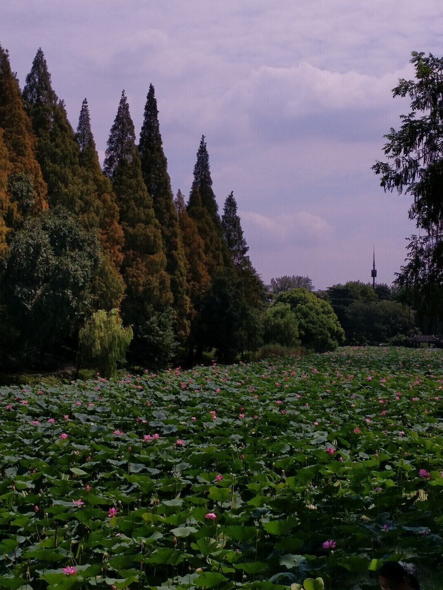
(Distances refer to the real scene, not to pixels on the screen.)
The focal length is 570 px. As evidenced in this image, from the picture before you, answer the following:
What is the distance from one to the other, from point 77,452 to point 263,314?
28.3 m

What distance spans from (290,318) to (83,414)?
25989 millimetres

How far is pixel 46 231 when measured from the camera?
17.0 metres

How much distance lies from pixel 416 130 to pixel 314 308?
23644 mm

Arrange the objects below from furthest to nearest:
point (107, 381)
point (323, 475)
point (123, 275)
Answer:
1. point (123, 275)
2. point (107, 381)
3. point (323, 475)

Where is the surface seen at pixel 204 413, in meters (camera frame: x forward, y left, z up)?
(7.39, 0.23, -1.53)

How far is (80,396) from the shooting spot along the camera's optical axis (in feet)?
29.8

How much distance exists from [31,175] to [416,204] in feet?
38.7

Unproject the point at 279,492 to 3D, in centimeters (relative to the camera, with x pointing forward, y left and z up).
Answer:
(447, -45, -154)

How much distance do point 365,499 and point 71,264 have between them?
14.1 m

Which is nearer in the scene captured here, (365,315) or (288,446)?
(288,446)

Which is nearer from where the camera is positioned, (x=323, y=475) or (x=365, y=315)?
(x=323, y=475)

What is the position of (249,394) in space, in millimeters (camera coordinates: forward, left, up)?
(9232, -451, -1608)

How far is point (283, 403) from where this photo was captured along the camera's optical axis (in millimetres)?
8256

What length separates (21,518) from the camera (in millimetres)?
3442

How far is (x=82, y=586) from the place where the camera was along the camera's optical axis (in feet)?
10.2

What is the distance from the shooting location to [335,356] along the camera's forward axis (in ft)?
70.3

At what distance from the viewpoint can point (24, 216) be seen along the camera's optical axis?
686 inches

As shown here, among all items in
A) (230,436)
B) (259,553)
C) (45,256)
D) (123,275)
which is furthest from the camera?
(123,275)

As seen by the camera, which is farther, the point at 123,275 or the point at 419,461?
the point at 123,275

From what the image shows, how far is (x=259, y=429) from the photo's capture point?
21.4ft

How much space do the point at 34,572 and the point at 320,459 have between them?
2558 mm

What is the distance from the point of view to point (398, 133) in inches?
683
